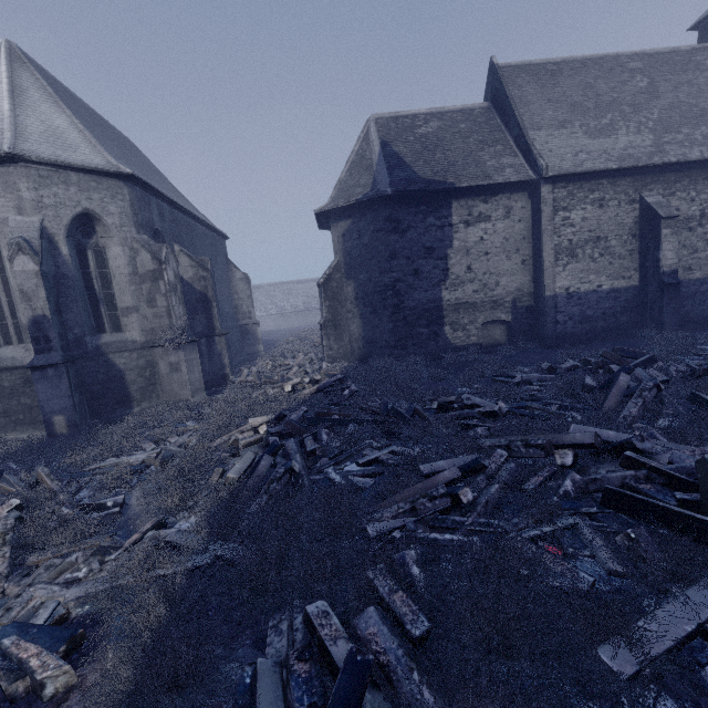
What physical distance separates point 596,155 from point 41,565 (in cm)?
1986

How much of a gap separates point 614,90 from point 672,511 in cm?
2036

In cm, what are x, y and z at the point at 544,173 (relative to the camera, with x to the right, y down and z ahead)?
(740, -701, 1372)

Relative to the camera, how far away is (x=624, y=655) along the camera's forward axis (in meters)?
2.49

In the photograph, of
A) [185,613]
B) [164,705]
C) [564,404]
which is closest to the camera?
[164,705]

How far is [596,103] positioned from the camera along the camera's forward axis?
1573 centimetres

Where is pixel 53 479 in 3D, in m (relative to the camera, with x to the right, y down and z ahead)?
(-5.40, 2.26, 6.36)

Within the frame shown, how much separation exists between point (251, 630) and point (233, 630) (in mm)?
160

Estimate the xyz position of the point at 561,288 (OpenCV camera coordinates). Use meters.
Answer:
(8.65, -2.74, 14.76)

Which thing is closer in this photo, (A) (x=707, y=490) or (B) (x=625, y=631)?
(B) (x=625, y=631)

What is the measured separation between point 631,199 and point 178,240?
60.7ft

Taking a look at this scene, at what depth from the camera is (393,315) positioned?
15414 millimetres

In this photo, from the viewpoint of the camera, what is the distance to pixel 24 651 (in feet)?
10.3

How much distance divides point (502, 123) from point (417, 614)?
777 inches

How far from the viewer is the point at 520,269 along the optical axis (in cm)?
1530

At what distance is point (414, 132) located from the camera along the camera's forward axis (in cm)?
1633

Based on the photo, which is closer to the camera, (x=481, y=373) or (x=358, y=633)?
(x=358, y=633)

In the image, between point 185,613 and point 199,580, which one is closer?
point 185,613

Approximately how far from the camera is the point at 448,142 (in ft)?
51.8

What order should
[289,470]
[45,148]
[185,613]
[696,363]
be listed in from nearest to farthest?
1. [185,613]
2. [289,470]
3. [696,363]
4. [45,148]

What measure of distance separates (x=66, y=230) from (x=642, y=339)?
827 inches

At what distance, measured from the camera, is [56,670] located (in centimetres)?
293

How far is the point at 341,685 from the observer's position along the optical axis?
2180mm
